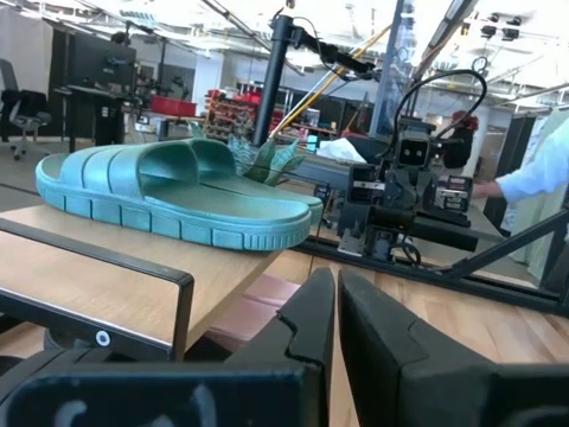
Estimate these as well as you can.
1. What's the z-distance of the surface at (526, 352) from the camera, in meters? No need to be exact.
0.50
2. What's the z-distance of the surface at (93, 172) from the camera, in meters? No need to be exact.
0.33
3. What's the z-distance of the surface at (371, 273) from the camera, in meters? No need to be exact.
0.69
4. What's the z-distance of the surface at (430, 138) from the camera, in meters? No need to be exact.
0.60
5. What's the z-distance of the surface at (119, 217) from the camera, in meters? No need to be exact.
0.34
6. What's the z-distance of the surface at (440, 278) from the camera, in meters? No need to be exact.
0.68
